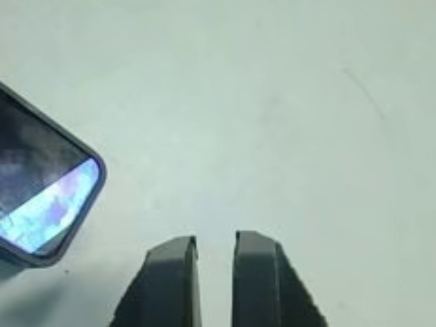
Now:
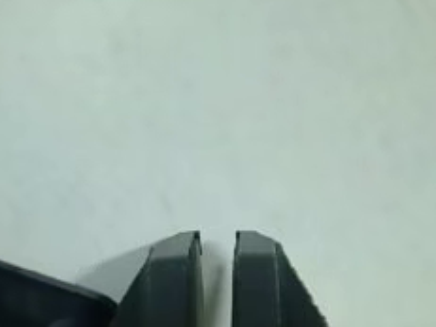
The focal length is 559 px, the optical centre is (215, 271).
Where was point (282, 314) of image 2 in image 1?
on the gripper
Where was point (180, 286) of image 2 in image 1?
on the gripper
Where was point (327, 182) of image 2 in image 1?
out of view
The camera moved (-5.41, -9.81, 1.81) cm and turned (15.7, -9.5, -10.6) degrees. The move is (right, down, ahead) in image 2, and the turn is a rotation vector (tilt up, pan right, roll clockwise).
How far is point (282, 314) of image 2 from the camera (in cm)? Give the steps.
In image 1: it moves with the camera, so can't triangulate
Depth ≈ 8.6 cm
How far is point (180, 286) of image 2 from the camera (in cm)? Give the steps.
In image 1: it moves with the camera, so can't triangulate
Depth ≈ 9.0 cm
